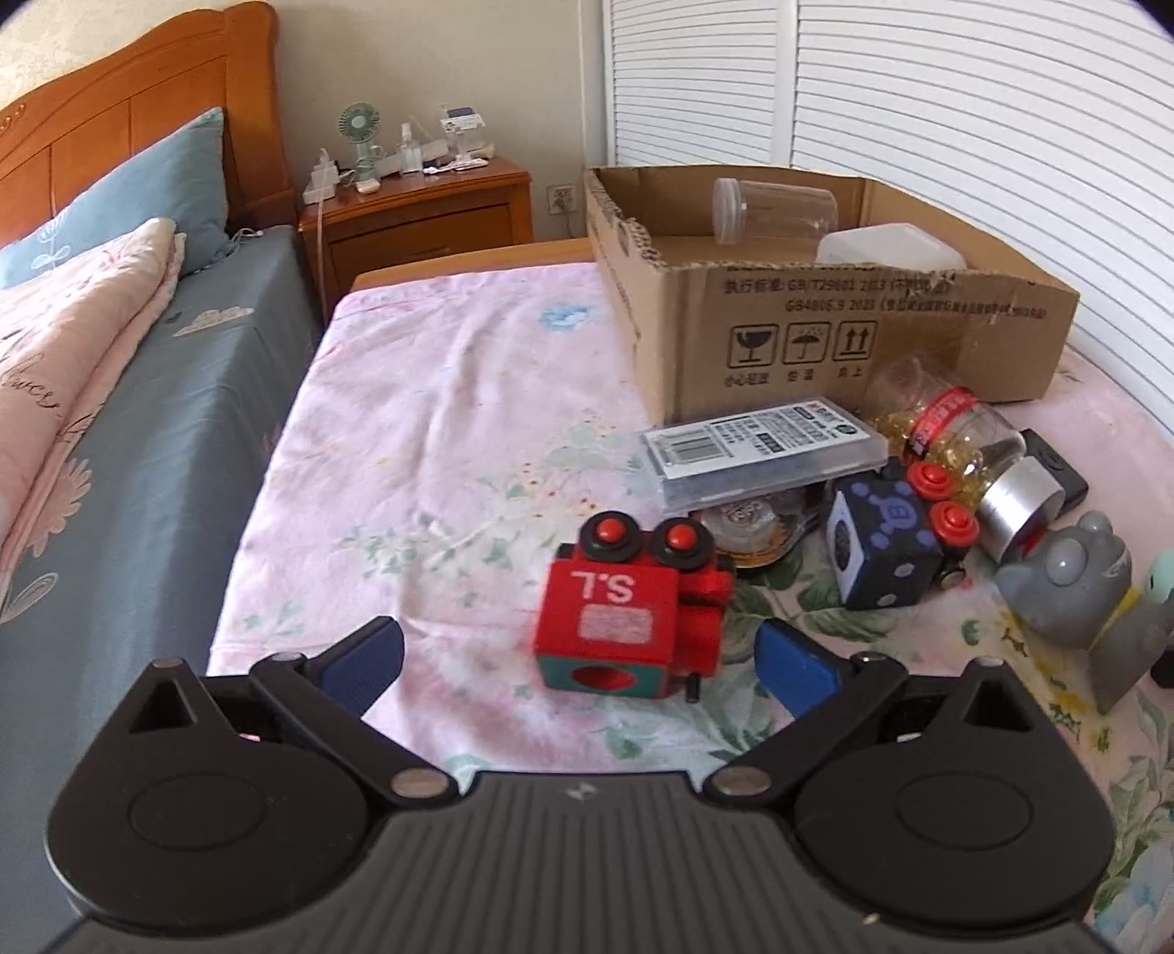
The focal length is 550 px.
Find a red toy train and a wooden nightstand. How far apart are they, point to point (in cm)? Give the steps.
Red toy train: pixel (633, 604), depth ≈ 13.5 cm
Wooden nightstand: pixel (422, 216), depth ≈ 94.7 cm
Gap in the image plane ≈ 65.5 cm
Depth gap = 94.7 - 13.5 = 81.2 cm
Distance = sqrt(gap in the image plane^2 + depth gap^2) = sqrt(65.5^2 + 81.2^2) = 104.3 cm
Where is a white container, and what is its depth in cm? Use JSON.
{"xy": [899, 243], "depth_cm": 25.9}
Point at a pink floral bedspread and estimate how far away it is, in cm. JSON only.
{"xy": [467, 415], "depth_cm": 24.9}
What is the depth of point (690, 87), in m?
0.864
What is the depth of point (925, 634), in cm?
15.1
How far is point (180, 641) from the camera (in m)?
0.277
